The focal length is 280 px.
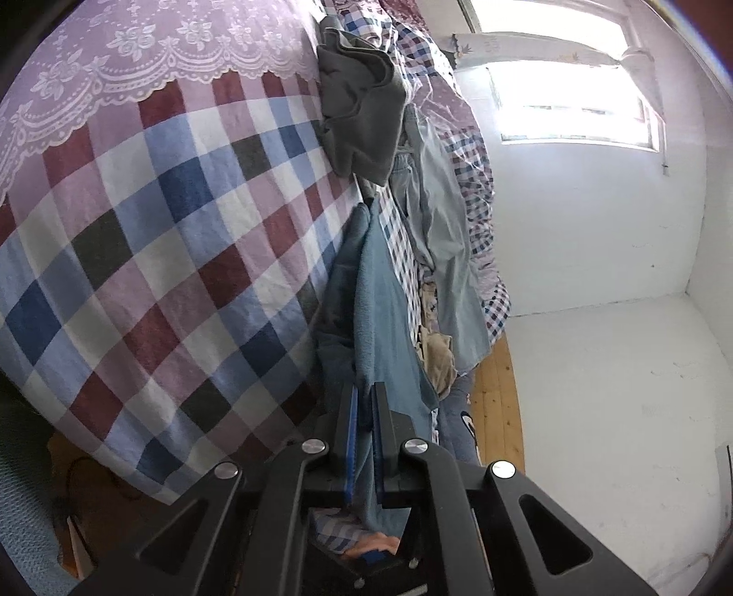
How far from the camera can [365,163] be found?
0.770 ft

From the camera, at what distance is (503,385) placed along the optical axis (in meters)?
1.380

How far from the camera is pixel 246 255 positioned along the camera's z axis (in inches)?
5.40

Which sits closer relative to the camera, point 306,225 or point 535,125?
point 306,225

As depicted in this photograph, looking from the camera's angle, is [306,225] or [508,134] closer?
[306,225]

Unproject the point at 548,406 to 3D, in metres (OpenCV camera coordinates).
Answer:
(1.007, 0.474, 1.214)

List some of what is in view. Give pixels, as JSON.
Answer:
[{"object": "blue garment", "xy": [380, 298]}]

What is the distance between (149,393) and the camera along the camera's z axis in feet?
0.345

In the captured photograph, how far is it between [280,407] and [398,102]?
282 mm

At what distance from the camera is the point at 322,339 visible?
19.5cm

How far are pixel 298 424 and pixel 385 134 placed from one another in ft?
0.850

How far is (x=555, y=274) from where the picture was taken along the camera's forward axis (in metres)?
1.497

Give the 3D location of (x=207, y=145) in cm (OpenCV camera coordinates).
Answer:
(-7.5, -8.5, 10.5)

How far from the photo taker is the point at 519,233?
54.97 inches

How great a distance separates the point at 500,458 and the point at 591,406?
24.67 inches

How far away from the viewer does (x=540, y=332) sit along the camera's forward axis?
5.226 feet

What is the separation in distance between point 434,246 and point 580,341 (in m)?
1.355

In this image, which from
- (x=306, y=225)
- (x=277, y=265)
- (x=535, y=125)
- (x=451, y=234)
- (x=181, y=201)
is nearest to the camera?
(x=181, y=201)
